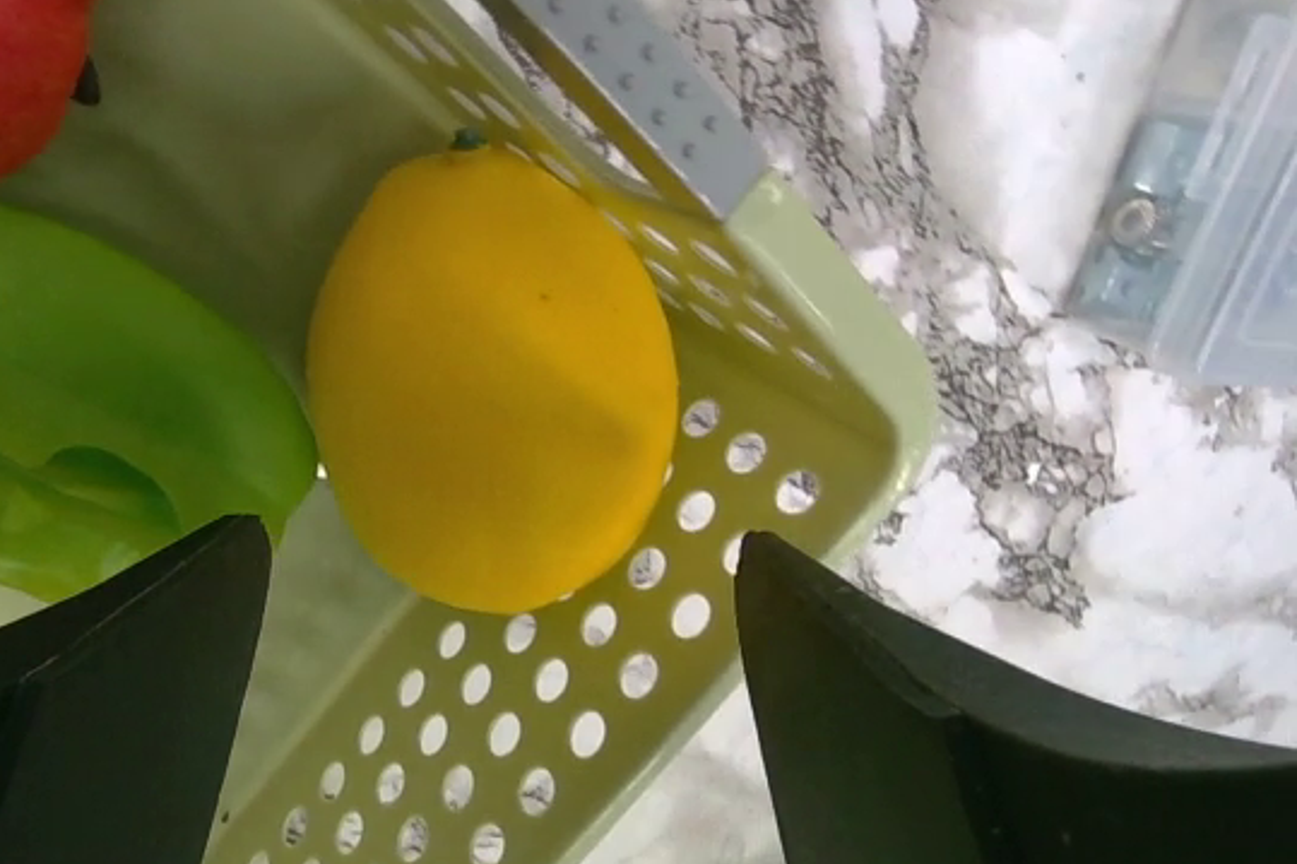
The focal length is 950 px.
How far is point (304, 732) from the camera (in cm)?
23.4
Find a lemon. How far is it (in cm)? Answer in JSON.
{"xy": [492, 364], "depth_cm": 14.7}
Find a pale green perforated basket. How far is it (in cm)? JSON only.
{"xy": [434, 759], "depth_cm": 19.9}
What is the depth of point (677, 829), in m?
0.317
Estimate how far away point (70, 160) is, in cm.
16.6
